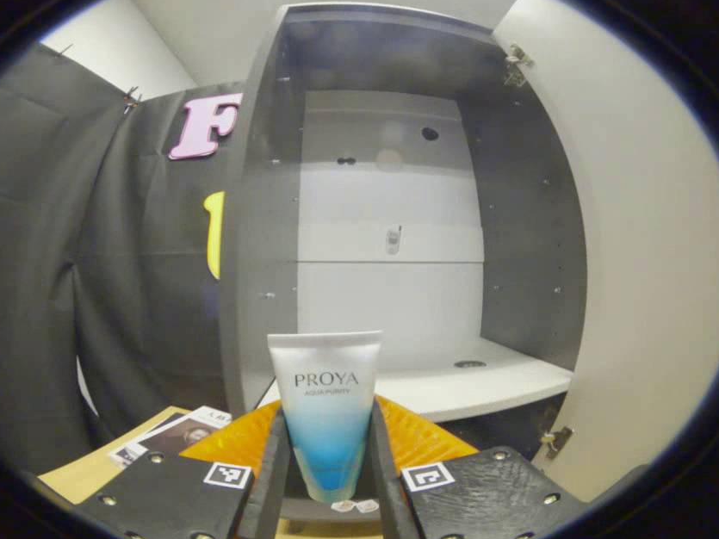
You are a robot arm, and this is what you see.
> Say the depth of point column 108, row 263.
62.5 cm
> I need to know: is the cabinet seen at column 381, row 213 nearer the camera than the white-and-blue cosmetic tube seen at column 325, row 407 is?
no
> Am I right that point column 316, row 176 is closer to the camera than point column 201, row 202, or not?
yes
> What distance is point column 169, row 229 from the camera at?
69.8 cm
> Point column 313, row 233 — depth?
52.1 cm
